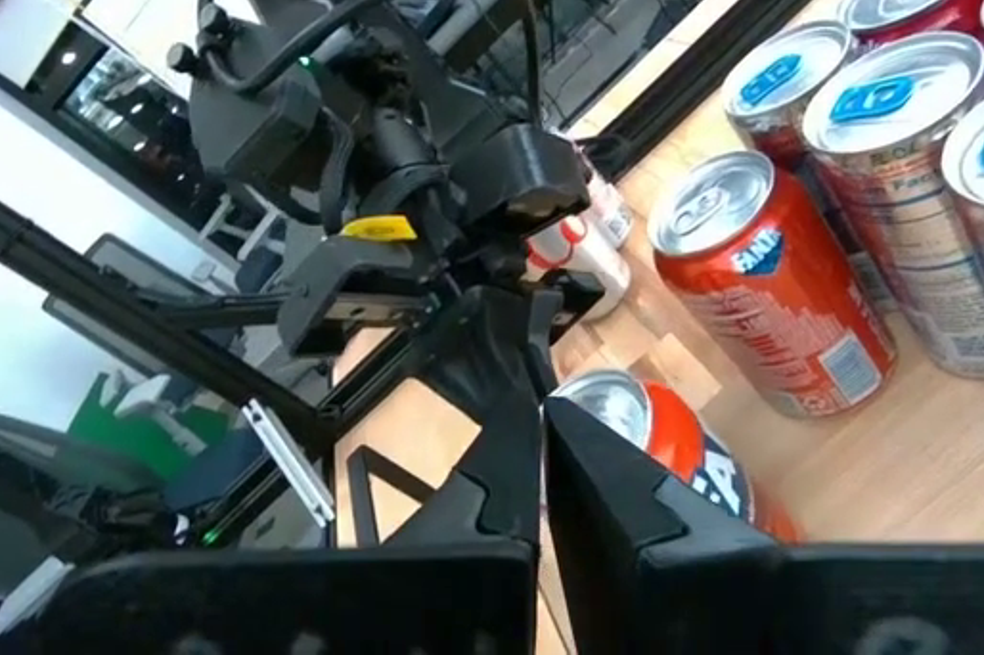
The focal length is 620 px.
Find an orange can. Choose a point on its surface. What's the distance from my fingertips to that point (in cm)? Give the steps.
Where the fingertips would meet: pixel (554, 417), depth ≈ 10.9 cm
Orange can: pixel (753, 263), depth ≈ 22.7 cm
Ahead = object depth − fingertip depth = 22.7 − 10.9 = 11.8 cm
Right of the fingertips ≈ 8.4 cm
Down from the fingertips ≈ -3.6 cm
Total distance = √(ahead² + right² + down²) = √(11.8² + 8.4² + (-3.6)²) = 14.9 cm
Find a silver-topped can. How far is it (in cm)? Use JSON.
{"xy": [885, 112], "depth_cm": 19.7}
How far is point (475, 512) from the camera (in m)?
0.064
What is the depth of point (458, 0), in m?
1.017
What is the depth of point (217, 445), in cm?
190.0
